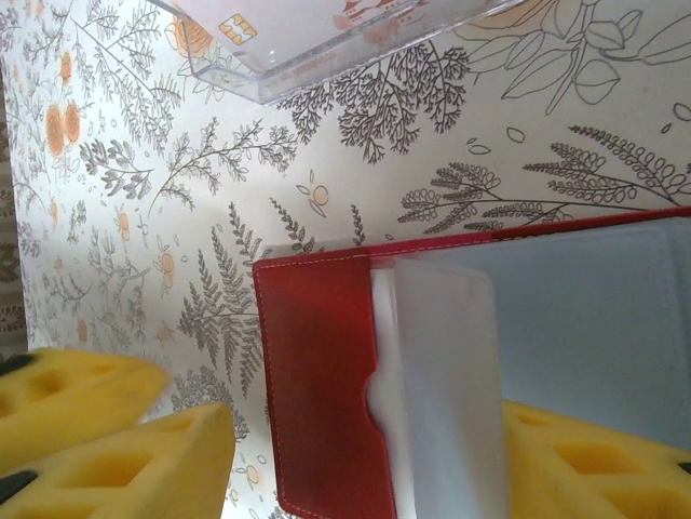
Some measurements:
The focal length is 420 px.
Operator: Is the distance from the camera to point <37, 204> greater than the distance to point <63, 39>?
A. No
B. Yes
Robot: B
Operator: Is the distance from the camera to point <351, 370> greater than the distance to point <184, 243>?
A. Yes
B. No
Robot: B
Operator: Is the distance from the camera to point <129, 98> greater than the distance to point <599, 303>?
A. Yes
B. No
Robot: A
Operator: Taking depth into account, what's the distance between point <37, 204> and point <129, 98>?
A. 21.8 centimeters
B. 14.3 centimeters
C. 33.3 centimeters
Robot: A
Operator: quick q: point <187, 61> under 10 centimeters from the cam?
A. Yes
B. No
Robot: B
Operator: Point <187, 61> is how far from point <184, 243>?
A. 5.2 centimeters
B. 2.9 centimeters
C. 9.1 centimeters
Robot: C
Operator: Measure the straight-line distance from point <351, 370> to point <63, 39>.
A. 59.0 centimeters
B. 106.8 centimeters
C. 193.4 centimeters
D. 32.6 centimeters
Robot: D
